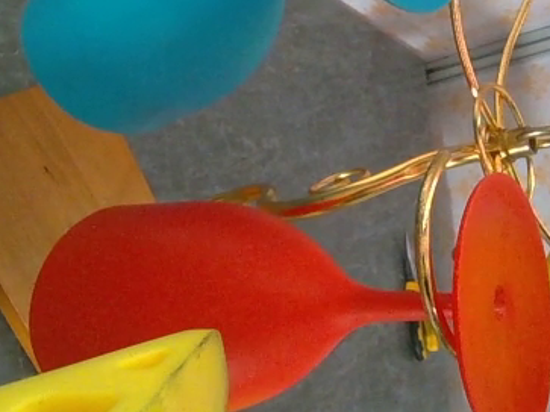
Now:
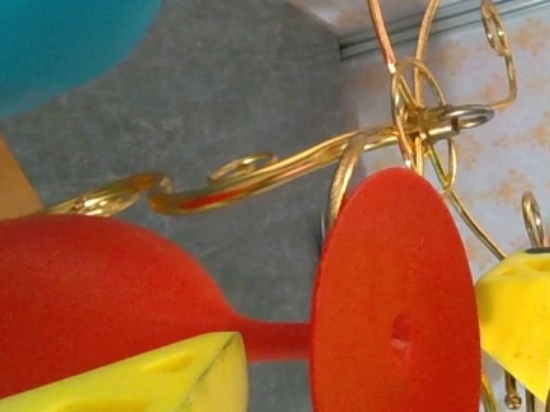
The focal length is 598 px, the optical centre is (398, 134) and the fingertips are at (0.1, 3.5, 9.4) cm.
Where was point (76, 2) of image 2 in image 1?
[210, 37]
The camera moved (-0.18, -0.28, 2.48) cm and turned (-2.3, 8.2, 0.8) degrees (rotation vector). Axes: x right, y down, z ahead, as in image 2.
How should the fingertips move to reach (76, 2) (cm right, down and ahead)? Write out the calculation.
Match in image 1: (210, 37)
Lens distortion: small, but the point shifts too little to triangulate reliably
Estimated depth ~ 17.7 cm
Right of the camera = (x - centre x) * depth / focal length = (76 - 398) * 17.7 / 598 = -9.5 cm
Down from the camera = (y - centre y) * depth / focal length = (2 - 134) * 17.7 / 598 = -3.9 cm
From the fingertips = (right, down, depth) - fingertips = (-9.5, -3.9, 17.7) - (0.1, 3.5, 9.4) = (-9.6, -7.4, 8.3) cm
Between the fingers? no
